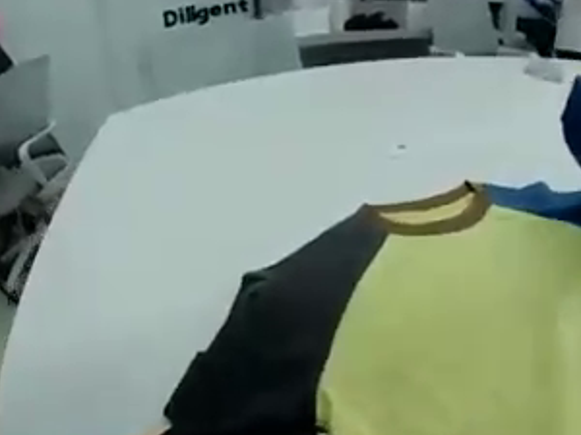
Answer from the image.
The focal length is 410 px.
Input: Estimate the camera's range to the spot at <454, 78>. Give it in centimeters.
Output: Around 85.9 centimeters.
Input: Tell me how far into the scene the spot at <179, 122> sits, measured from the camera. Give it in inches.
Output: Looks like 29.9 inches.
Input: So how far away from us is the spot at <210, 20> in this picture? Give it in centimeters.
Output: Maybe 236.4 centimeters.
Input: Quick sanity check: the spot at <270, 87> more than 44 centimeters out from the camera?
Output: yes
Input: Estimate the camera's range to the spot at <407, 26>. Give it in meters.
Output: 2.184 meters, roughly.
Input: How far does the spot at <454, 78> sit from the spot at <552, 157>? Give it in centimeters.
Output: Around 45.8 centimeters.
